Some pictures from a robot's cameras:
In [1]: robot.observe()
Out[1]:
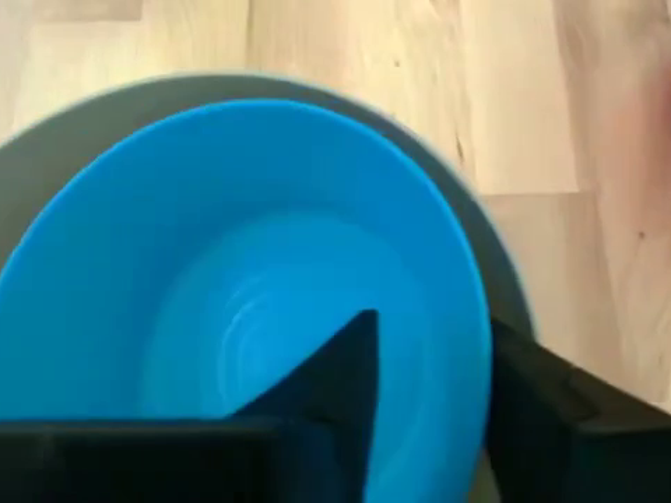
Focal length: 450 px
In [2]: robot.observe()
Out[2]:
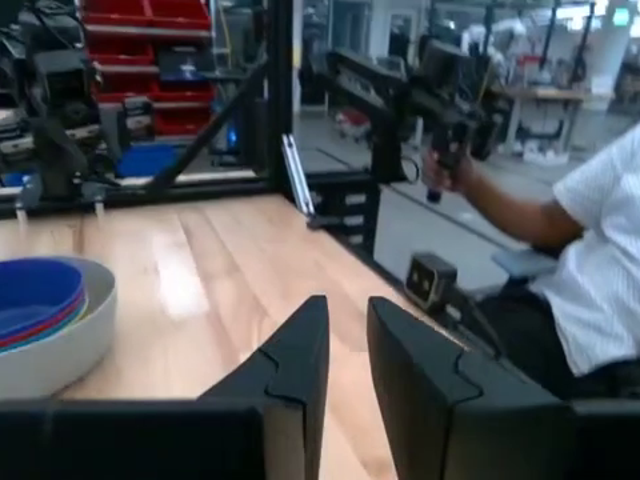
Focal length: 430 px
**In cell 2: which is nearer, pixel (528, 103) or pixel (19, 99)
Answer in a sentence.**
It's pixel (19, 99).

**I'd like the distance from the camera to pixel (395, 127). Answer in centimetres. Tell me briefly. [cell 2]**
83.7 cm or so.

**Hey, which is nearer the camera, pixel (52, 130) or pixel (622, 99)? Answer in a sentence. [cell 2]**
Pixel (52, 130) is in front.

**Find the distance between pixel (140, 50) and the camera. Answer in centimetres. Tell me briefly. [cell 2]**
354.9 cm.

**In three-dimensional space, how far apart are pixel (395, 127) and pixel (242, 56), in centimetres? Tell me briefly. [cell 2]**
About 363.7 cm, straight-line.

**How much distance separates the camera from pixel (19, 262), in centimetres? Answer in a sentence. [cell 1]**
It's 10.4 cm away.

